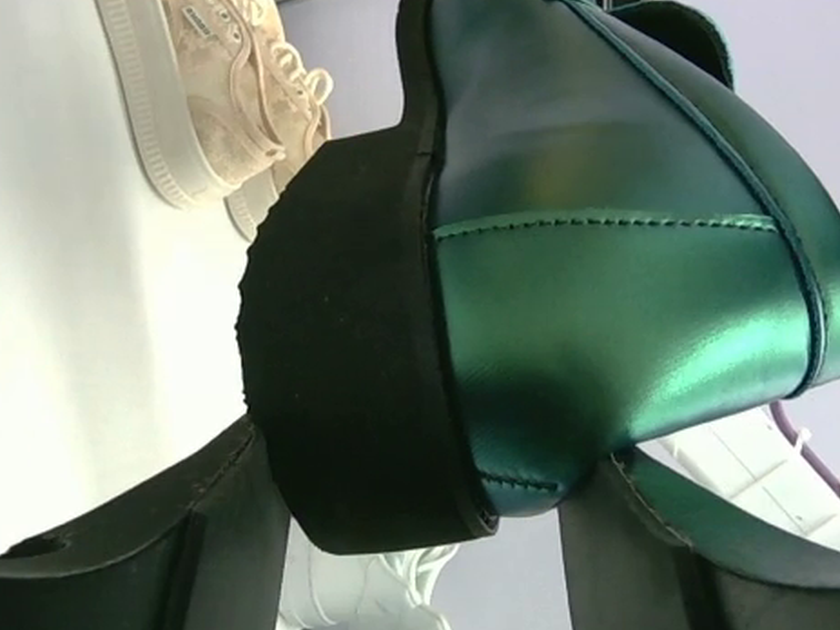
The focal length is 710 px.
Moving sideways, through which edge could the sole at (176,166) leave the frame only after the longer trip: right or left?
right
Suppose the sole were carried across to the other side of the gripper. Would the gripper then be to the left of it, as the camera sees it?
yes
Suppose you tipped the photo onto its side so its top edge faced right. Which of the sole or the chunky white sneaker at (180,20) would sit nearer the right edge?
the chunky white sneaker
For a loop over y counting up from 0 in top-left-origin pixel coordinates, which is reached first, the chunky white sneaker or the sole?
the chunky white sneaker
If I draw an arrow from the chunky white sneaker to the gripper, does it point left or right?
right
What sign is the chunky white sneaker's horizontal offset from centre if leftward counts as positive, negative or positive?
positive
